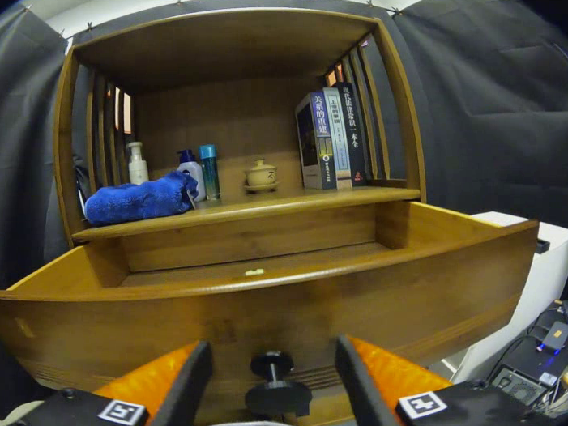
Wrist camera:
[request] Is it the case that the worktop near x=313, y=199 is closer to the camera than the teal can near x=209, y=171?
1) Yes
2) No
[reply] 1) Yes
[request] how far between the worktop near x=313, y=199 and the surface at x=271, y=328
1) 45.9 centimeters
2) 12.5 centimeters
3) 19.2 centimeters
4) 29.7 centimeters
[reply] 4) 29.7 centimeters
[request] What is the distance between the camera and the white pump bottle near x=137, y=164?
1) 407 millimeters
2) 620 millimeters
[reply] 2) 620 millimeters
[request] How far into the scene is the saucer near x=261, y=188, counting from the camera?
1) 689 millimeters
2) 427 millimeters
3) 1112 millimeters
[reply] 1) 689 millimeters
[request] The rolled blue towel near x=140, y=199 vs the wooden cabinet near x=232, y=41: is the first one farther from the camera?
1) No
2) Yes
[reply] 1) No
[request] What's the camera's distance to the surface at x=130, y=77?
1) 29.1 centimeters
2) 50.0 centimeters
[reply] 2) 50.0 centimeters
